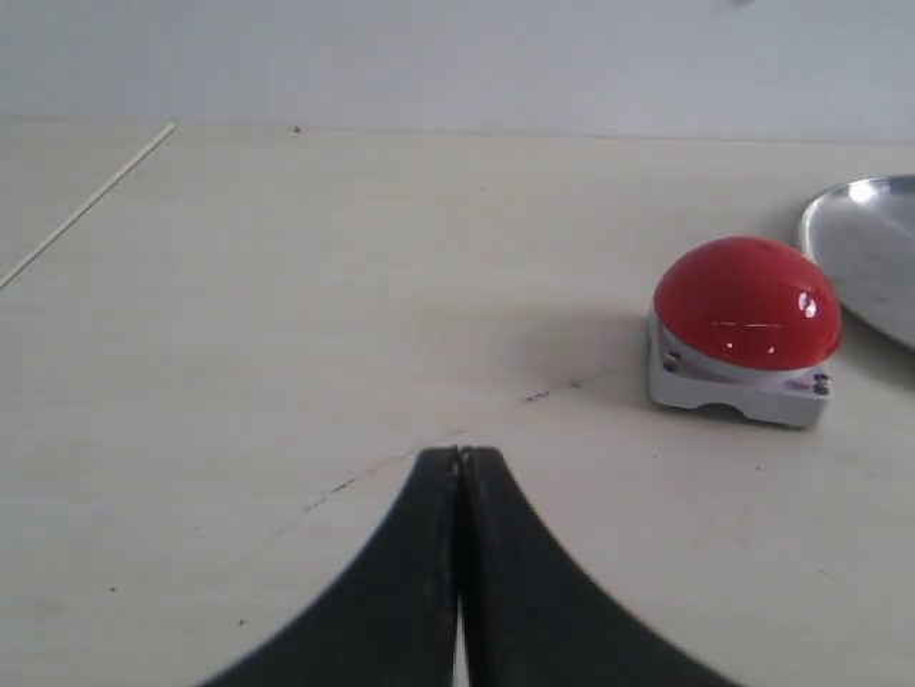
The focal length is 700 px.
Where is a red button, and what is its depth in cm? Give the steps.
Position in the image: (747, 304)
Endpoints: (731, 407), (759, 237)
Span in the image = √((759 - 731)² + (407 - 237)²) = 172 px
Real span ≈ 8.6 cm
Distance from the camera = focal length · real span / span in the image = 700 · 8.6 / 172 = 35.0 cm
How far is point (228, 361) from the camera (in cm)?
41.0
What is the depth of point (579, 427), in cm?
36.3
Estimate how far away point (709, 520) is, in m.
0.315
